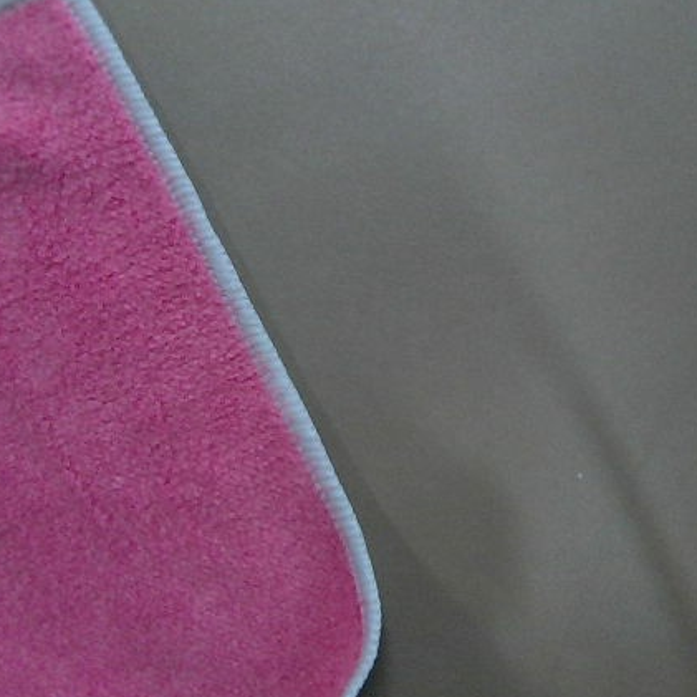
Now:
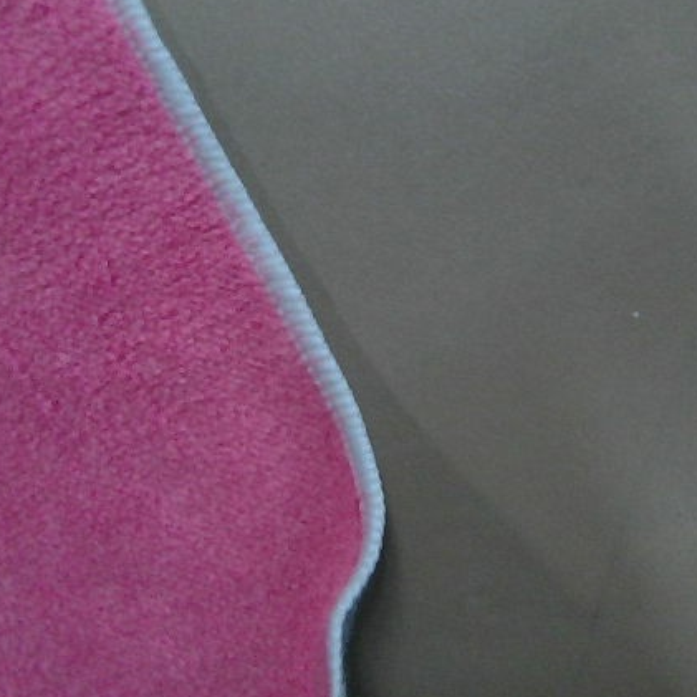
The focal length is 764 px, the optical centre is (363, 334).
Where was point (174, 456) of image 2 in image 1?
[207, 563]
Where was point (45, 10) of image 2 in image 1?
[120, 202]
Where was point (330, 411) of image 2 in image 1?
[337, 531]
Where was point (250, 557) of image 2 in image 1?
[267, 648]
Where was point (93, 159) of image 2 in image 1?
[153, 321]
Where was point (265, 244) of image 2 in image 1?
[290, 394]
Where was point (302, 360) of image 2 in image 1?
[316, 488]
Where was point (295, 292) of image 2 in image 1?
[312, 433]
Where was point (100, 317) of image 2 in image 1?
[151, 447]
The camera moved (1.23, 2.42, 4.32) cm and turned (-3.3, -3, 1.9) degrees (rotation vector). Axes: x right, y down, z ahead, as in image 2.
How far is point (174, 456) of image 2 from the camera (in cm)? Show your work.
Match in image 1: (207, 563)
Lens distortion: small
With the camera's turn undone = (207, 563) rotated by (3.3, 3, -1.9) degrees = (257, 518)
Shift in x = 257 − 174 = 83 px
Pixels from centre = 257 − 363 = -106 px
Depth = (focal length × move right − pixels from centre × move ahead) ÷ shift = (764 × 1.23 − (-106) × 4.32) ÷ 83 = (939.72 − (-457.92)) ÷ 83 = 1397.64 ÷ 83 = 16.8 cm
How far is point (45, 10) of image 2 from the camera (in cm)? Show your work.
Match in image 1: (120, 202)
Lens distortion: small
With the camera's turn undone = (120, 202) rotated by (3.3, 3, -1.9) degrees = (156, 166)
Shift in y = 166 − 10 = 156 px
Pixels from centre = 166 − 334 = -168 px
Depth = (focal length × move down − pixels from centre × move ahead) ÷ shift = (764 × 2.42 − (-168) × 4.32) ÷ 156 = (1848.88 − (-725.76)) ÷ 156 = 2574.64 ÷ 156 = 16.5 cm
